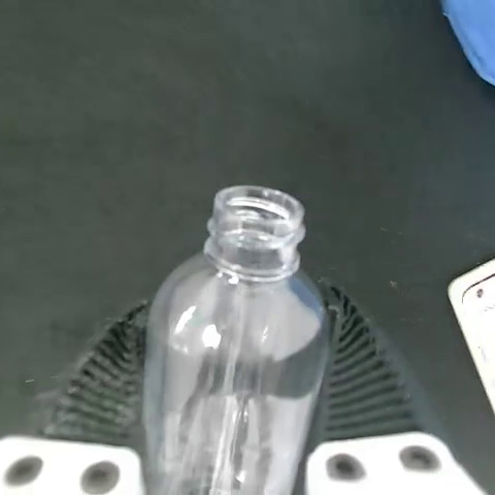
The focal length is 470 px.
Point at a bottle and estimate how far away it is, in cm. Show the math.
Location: (238, 337)
Edges: (146, 338), (327, 343)
Size in the image = sqrt((327 - 146)^2 + (343 - 338)^2) = 181 px
True size: about 4.5 cm
Depth = focal length * true size / size in the image = 470 * 4.5 / 181 = 11.7 cm
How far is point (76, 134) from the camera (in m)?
0.213
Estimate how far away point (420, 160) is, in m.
0.236
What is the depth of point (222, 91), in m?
0.220
